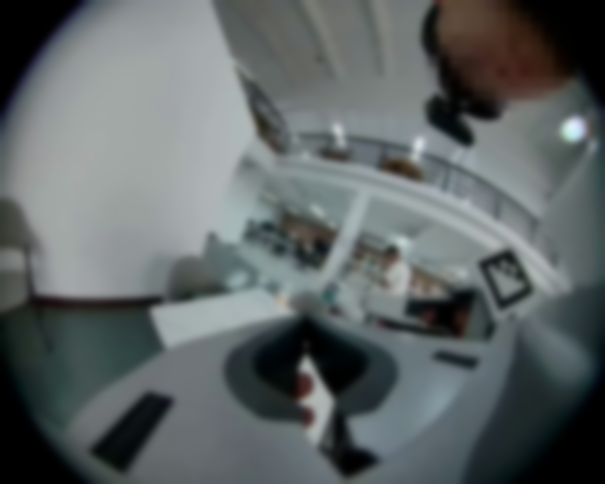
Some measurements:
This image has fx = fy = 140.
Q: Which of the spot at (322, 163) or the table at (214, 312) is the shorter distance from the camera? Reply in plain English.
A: The spot at (322, 163) and the table at (214, 312) differ in depth, and the closer of them is the table at (214, 312).
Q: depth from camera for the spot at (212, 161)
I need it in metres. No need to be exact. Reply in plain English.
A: The spot at (212, 161) lies at roughly 1.0 m from the camera.
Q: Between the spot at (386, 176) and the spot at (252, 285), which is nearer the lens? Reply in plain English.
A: Looking at the spot at (252, 285) and the spot at (386, 176), what sits nearer the lens is the spot at (386, 176).
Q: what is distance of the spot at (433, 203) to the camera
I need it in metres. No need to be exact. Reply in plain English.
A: The z-distance from the camera to the spot at (433, 203) is 1.8 m.
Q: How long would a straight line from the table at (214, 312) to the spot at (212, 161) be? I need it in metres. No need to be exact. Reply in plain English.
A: The table at (214, 312) and the spot at (212, 161) sit about 1.2 m from each other.
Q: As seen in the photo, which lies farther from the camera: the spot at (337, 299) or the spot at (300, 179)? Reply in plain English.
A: Of the spot at (337, 299) and the spot at (300, 179), the more distant from the viewpoint is the spot at (300, 179).
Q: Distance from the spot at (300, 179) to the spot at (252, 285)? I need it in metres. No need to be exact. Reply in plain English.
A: The real-world distance between the spot at (252, 285) and the spot at (300, 179) is approximately 2.5 m.
